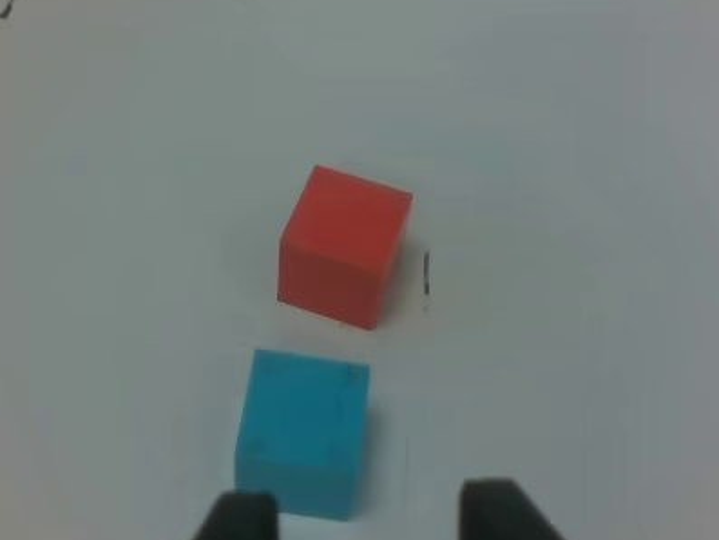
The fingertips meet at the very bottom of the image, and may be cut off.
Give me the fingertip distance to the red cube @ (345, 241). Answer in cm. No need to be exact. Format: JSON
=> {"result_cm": 28}
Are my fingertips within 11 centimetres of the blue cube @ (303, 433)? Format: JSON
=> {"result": false}
